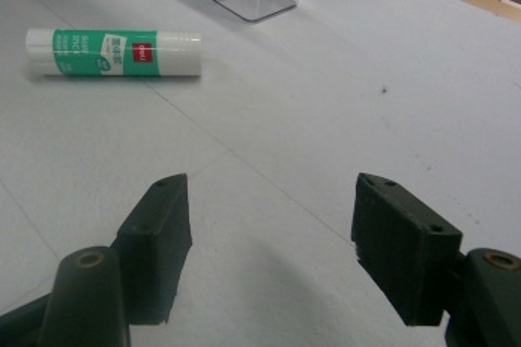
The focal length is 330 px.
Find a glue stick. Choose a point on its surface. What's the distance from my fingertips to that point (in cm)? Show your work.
Where the fingertips would meet: pixel (268, 199), depth ≈ 11.2 cm
Glue stick: pixel (93, 53), depth ≈ 18.2 cm
Forward = object depth - fingertip depth = 18.2 - 11.2 = 7.0 cm
Right of the fingertips ≈ -9.2 cm
Down from the fingertips ≈ -7.7 cm
Straight-line distance = √(forward² + right² + down²) = √(7.0² + (-9.2)² + (-7.7)²) = 13.9 cm
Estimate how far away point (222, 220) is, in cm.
14.8
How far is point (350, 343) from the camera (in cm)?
12.2
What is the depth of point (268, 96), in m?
0.202
